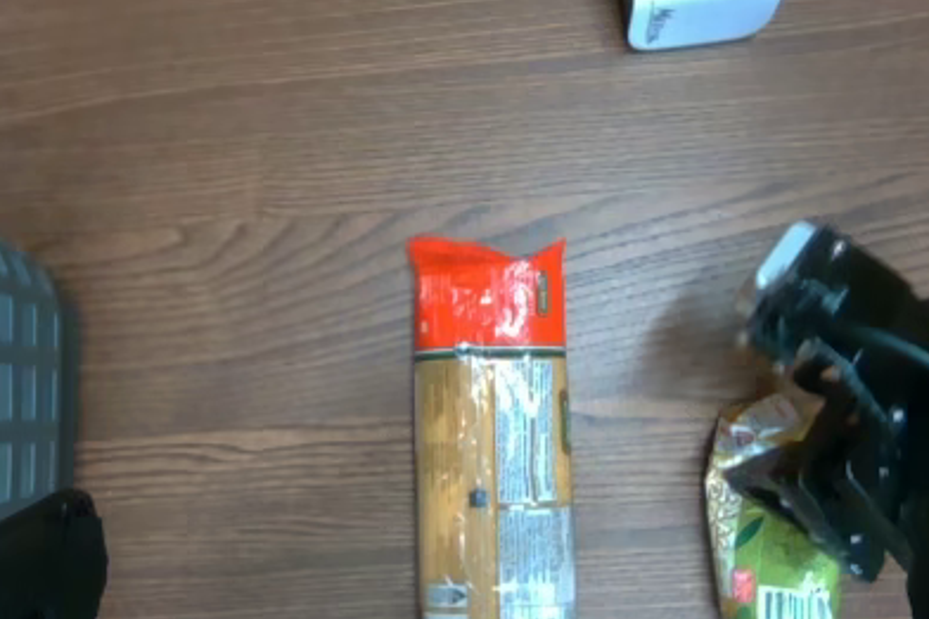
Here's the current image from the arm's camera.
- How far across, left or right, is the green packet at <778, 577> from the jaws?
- I need to move sideways to line up with the green packet at <778, 577>, and the move is 14.7 cm right.
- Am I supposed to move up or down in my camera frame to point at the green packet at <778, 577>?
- In the wrist camera frame, the gripper points at the green packet at <778, 577> by going down.
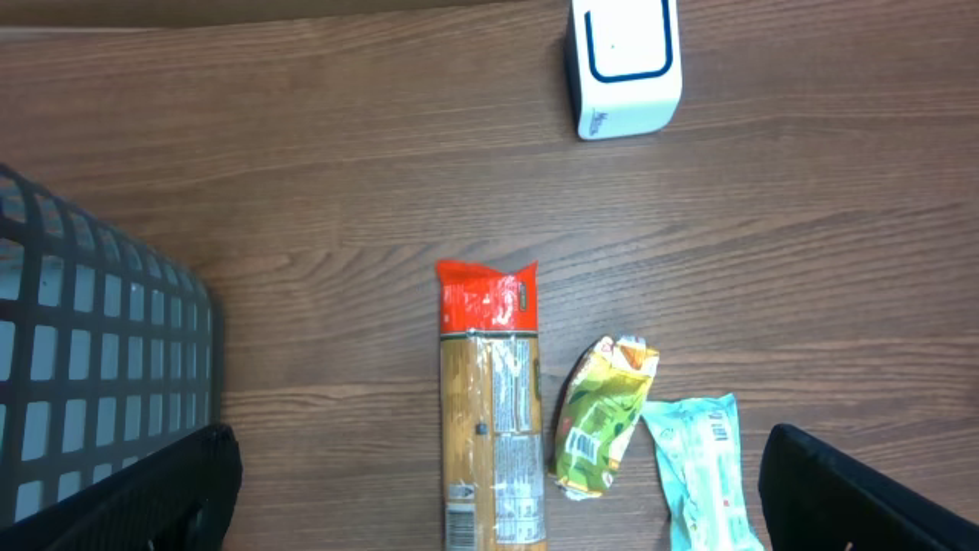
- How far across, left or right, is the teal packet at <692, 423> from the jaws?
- I need to move sideways to line up with the teal packet at <692, 423>, and the move is 16.9 cm right.
